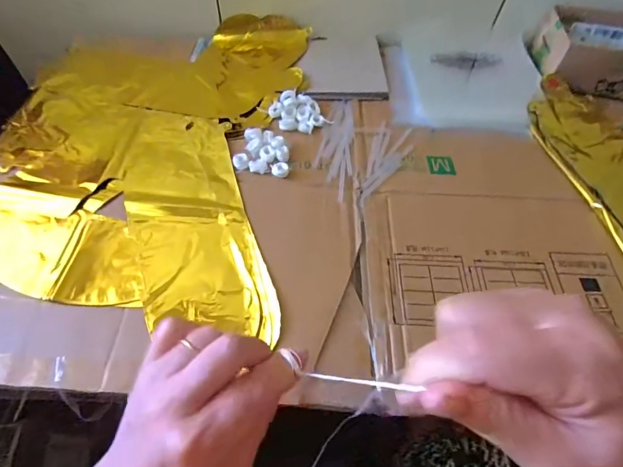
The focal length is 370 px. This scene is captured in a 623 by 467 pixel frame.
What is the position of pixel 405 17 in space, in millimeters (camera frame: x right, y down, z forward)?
(166, -386, 679)

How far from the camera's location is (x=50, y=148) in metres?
0.482

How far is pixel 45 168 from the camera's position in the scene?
0.463 m

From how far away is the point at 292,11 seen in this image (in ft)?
2.375

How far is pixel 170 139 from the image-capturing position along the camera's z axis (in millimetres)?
495

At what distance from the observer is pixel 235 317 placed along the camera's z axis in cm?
37.9

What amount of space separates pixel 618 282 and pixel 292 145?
39.9 centimetres

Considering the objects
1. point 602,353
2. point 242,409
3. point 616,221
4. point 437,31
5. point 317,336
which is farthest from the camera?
point 437,31

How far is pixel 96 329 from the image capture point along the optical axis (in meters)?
0.353

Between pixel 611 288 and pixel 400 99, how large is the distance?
1.160 ft

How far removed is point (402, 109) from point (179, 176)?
1.091 ft

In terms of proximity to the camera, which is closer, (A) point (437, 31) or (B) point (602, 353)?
(B) point (602, 353)

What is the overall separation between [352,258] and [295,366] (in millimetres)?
218

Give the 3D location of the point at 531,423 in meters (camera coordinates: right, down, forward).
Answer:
(0.079, 0.069, 0.140)

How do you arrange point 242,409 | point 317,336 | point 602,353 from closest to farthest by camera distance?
point 602,353 < point 242,409 < point 317,336

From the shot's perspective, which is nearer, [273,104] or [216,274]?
[216,274]

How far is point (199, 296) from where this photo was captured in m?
0.379

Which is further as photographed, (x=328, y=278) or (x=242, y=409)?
(x=328, y=278)

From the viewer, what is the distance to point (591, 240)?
0.436 metres

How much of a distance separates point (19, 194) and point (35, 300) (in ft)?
0.502

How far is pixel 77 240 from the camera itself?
40.4cm

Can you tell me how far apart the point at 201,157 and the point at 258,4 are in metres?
0.415

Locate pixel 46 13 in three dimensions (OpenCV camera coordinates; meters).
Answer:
(-0.411, -0.341, 0.559)
